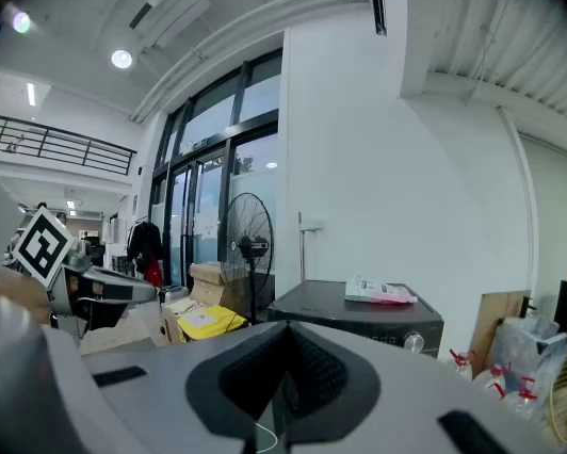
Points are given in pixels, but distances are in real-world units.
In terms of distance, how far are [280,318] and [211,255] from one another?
1985 millimetres

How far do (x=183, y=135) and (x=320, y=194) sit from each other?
3559mm

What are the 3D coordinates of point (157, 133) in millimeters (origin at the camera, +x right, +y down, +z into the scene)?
(-3304, -2519, 3355)

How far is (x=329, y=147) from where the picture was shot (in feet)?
4.269

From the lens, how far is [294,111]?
1.505 meters

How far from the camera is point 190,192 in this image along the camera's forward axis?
252.6cm

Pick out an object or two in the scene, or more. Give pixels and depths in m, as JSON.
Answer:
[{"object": "machine", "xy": [366, 317], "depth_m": 0.424}]

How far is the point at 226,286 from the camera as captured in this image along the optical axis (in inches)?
57.17

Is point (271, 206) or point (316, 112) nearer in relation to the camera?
point (316, 112)

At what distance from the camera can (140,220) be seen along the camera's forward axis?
270.5cm

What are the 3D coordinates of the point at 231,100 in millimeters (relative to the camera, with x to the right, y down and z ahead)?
(-930, -2288, 2474)

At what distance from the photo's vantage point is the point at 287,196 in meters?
1.417

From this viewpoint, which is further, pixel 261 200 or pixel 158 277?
pixel 158 277

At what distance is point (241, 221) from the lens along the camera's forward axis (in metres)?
1.927

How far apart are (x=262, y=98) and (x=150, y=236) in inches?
117.55

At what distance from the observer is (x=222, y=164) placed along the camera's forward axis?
7.531ft

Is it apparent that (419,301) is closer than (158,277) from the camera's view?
Yes

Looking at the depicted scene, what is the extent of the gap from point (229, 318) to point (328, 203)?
114.6 centimetres
